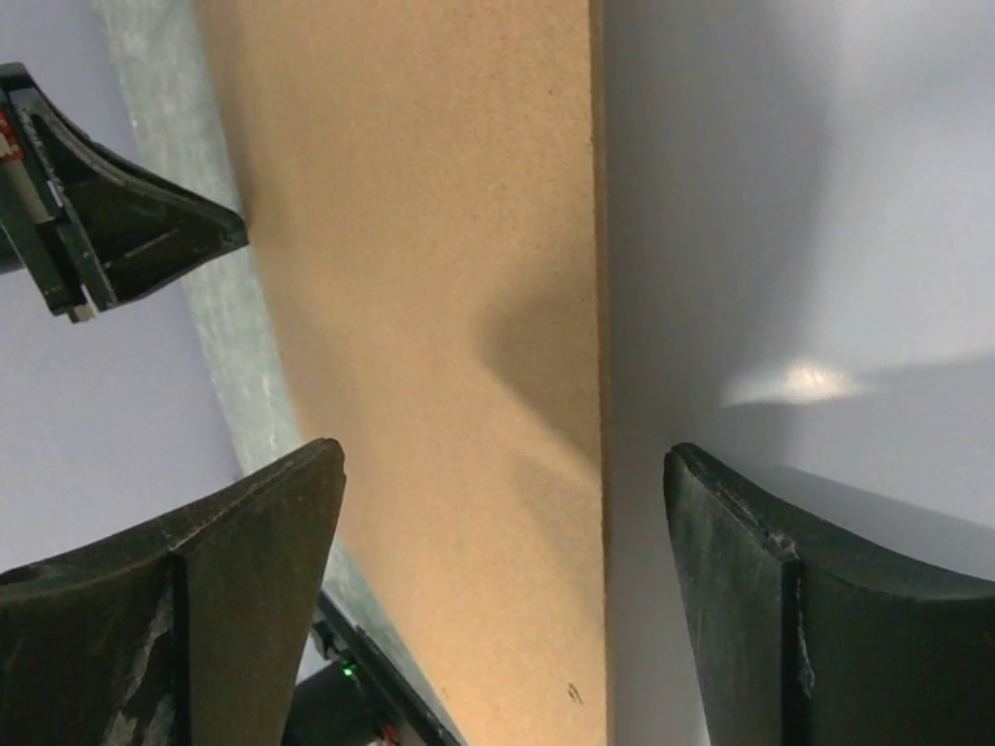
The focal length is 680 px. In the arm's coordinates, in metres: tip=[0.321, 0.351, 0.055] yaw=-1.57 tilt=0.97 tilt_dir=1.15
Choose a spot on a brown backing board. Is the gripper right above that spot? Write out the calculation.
Brown backing board: pixel (409, 109)
Where the gripper would land: (541, 437)
Offset right in the picture ≈ -0.060 m
Offset up in the picture ≈ 0.064 m
Picture right, in the arm's axes = (cos(yaw), sin(yaw)) = (cos(-1.57), sin(-1.57)) = (0.001, -1.000)
Picture up, in the arm's axes = (-sin(yaw), cos(yaw)) = (1.000, 0.001)
Move = offset right · picture right + offset up · picture up = -0.060 · (0.001, -1.000) + 0.064 · (1.000, 0.001) = (0.064, 0.060) m
New position = tip + move = (0.321, 0.351) + (0.064, 0.060) = (0.385, 0.411) m
Length of the move = √(0.064² + 0.060²) = 0.088 m
Lined up (within 0.02 m)? 0.088 ≥ 0.02, so no
